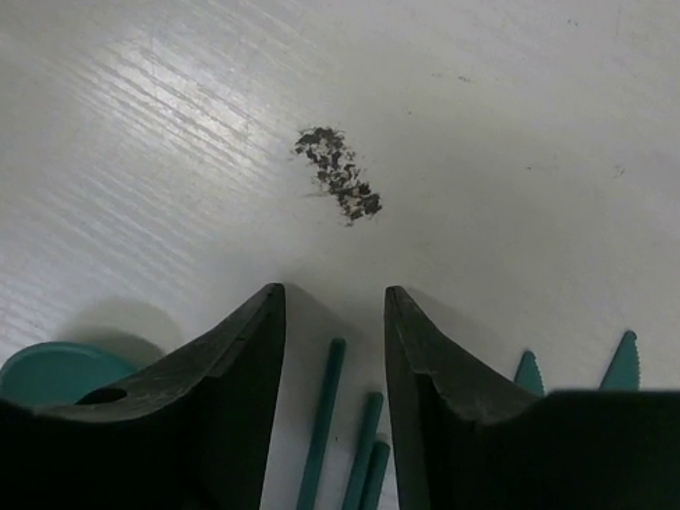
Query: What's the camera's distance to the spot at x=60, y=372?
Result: ~146 millimetres
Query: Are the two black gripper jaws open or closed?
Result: The gripper jaws are open.
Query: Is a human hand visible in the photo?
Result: No, there isn't one.
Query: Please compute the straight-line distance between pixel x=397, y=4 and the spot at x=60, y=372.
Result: ~132 millimetres
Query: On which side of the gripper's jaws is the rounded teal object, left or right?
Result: Left
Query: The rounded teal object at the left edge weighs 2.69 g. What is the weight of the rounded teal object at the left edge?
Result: 2.69 g
